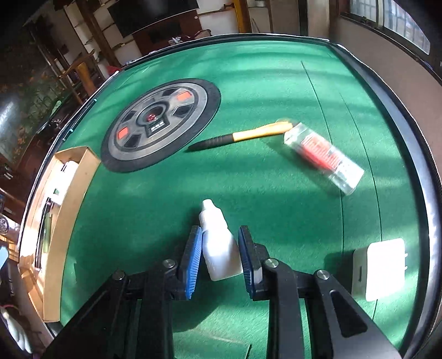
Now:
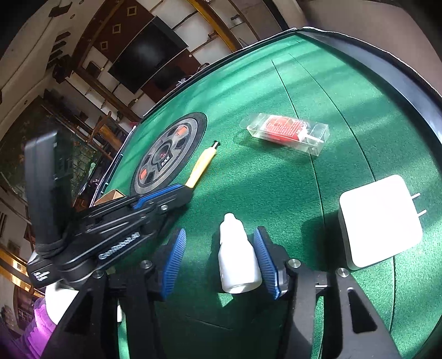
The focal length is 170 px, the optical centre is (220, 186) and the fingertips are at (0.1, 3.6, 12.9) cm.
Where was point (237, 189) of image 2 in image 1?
[262, 200]
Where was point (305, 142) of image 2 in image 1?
[339, 176]
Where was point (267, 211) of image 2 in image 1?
[294, 234]
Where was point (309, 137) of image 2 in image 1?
[342, 172]
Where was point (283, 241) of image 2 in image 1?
[307, 267]
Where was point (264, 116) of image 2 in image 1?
[305, 130]
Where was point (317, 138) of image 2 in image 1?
[349, 177]
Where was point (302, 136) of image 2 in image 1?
[337, 169]
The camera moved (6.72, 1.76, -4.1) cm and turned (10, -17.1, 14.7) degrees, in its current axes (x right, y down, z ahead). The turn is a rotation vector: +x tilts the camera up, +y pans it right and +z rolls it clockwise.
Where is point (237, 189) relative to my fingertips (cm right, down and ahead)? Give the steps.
Match in image 1: (262, 200)
Lens distortion: small
With the camera's turn undone = (262, 200) rotated by (-10, 17.1, -14.7) degrees = (331, 214)
Parallax in x = 331 - 237 = 94 px
Pixels from centre = 331 - 220 = 111 px
Depth = (focal length * move right - pixels from centre * move ahead) / parallax = (170 * 6.72 - 111 * (-4.1)) / 94 = (1142.4 - (-455.1)) / 94 = 1597.5 / 94 = 17.0 cm
Right of the camera = (x - centre x) * depth / focal length = (237 - 220) * 17.0 / 170 = 1.7 cm
Down from the camera = (y - centre y) * depth / focal length = (189 - 186) * 17.0 / 170 = 0.3 cm
From the fingertips = (right, down, depth) - fingertips = (1.7, 0.3, 17.0) - (0.1, 3.6, 12.9) = (1.6, -3.3, 4.1) cm
If I closed now, would that point be between the fingertips? no
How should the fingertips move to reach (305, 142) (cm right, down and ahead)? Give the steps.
Match in image 1: (339, 176)
Lens distortion: too large to triangulate
Depth by eye: about 12.6 cm
Right of the camera: about 7.2 cm
Down from the camera: about -3.6 cm
From the fingertips = (right, down, depth) - fingertips = (7.2, -3.6, 12.6) - (0.1, 3.6, 12.9) = (7.1, -7.2, -0.3) cm
If I closed now, would that point be between the fingertips? no
